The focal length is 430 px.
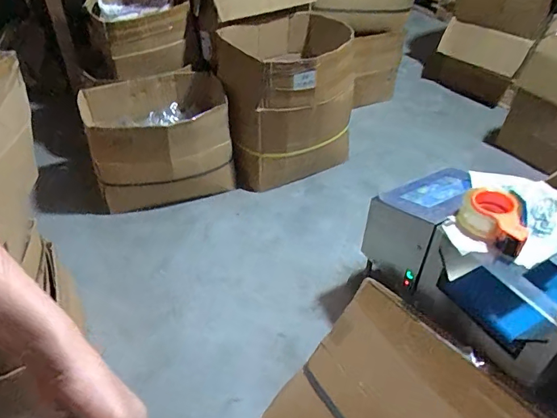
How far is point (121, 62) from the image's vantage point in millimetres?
1441

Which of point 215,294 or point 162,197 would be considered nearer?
point 215,294

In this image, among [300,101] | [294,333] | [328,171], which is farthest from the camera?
[328,171]

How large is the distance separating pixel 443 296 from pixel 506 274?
0.146m

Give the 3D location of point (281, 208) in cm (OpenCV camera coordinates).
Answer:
(1.0, -0.1, 145.0)

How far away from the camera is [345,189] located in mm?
1440

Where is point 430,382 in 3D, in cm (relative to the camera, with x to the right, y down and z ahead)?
(20.9, 23.8, 60.8)

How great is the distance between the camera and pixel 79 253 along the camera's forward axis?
129.3cm

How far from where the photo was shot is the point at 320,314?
112.5cm

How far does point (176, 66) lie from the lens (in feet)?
4.790

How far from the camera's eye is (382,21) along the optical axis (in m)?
1.567

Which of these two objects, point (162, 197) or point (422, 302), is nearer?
point (422, 302)

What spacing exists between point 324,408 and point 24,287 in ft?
1.639

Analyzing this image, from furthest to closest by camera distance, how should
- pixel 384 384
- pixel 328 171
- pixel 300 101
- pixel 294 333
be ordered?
pixel 328 171 > pixel 300 101 > pixel 294 333 > pixel 384 384

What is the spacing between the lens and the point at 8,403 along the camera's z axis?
854mm

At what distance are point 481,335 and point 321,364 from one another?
1.110ft

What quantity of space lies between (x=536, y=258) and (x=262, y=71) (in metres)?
0.845

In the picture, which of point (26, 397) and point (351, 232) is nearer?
point (26, 397)

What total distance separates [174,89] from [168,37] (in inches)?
6.85

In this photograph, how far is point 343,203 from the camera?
4.649 feet

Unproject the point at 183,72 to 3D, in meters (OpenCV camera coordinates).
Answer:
(-0.325, -0.465, 1.467)

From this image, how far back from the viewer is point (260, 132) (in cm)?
137.5

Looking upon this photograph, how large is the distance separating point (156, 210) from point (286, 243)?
1.477 feet
